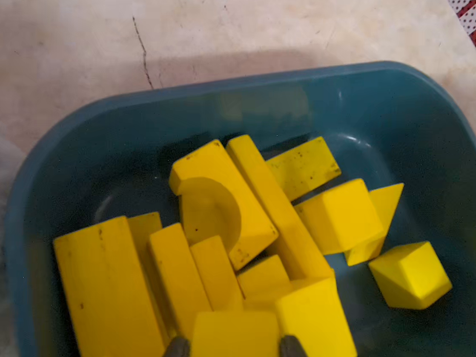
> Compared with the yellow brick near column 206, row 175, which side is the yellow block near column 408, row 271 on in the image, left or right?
right
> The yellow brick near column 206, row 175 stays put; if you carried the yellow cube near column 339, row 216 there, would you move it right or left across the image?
left
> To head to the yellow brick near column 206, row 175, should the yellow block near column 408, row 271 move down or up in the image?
up
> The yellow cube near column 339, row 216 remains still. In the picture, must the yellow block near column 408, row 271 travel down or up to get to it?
up
